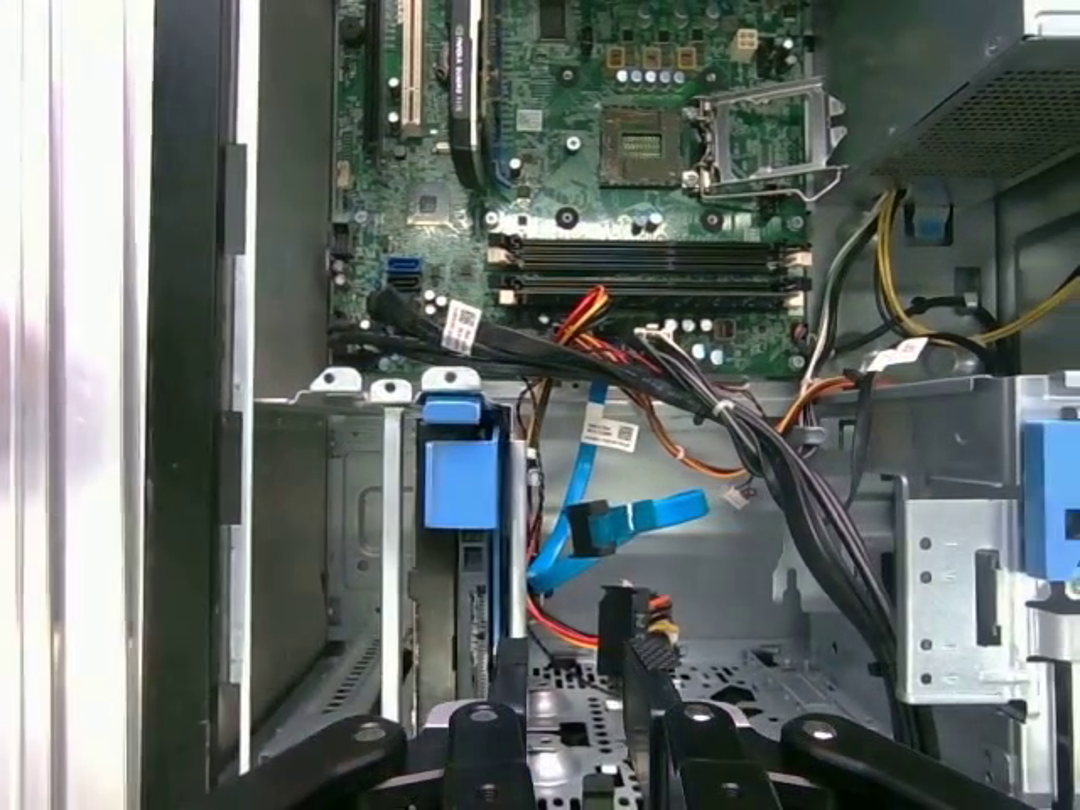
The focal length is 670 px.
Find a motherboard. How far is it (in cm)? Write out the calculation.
Location: (537, 151)
Edges: (335, 175), (812, 190)
Span in the image = sqrt((812 - 335)^2 + (190 - 175)^2) = 477 px
Real span: about 24.0 cm
Distance from the camera = focal length * real span / span in the image = 670 * 24.0 / 477 = 33.7 cm
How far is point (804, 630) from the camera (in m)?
0.354
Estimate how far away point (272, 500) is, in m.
0.271
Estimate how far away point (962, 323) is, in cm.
35.3
